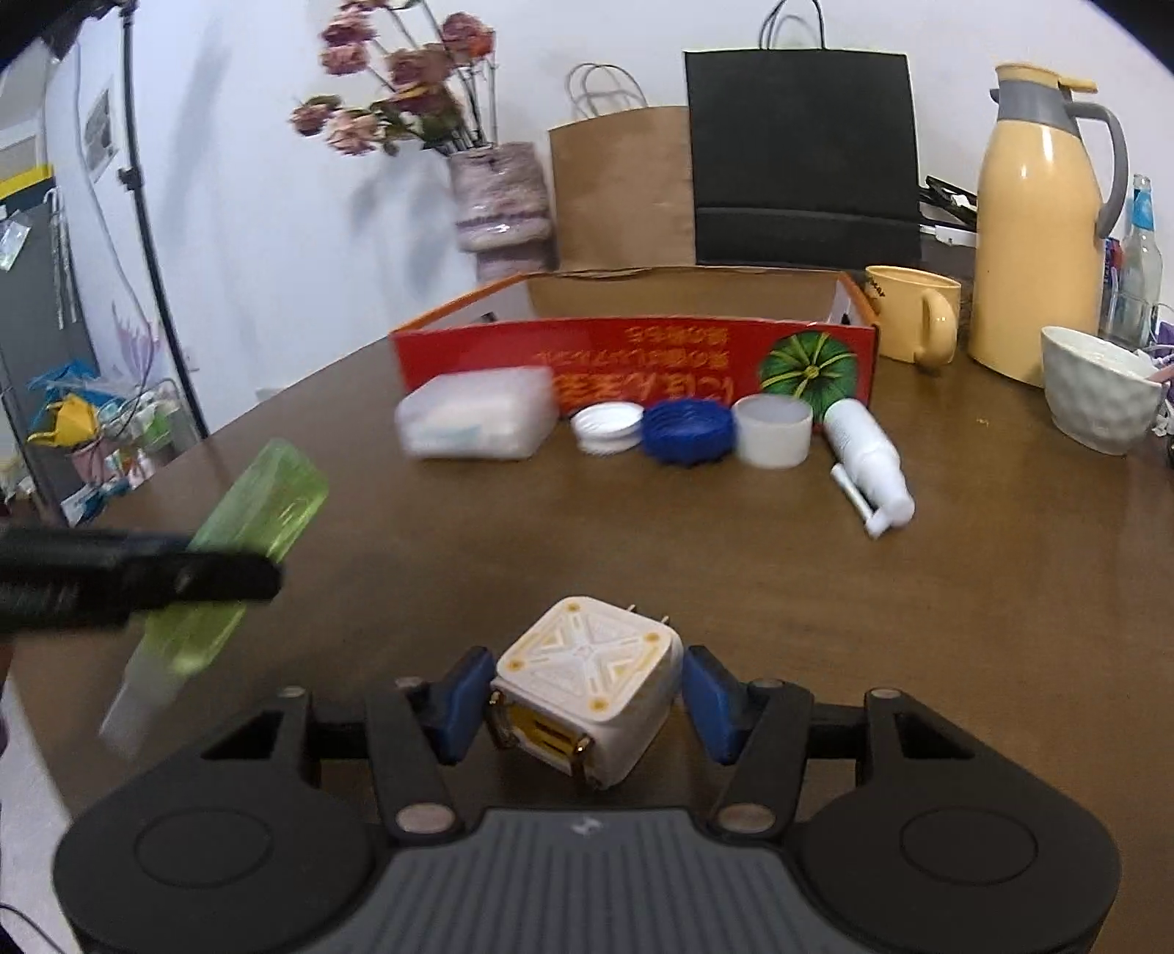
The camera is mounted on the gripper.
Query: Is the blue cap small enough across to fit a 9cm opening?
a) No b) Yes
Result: b
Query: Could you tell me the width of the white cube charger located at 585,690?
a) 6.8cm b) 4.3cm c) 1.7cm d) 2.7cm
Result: b
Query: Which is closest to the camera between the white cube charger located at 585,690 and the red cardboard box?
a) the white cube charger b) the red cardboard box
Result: a
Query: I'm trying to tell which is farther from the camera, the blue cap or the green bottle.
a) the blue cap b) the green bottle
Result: a
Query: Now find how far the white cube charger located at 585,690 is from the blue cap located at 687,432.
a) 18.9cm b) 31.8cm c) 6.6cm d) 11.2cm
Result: a
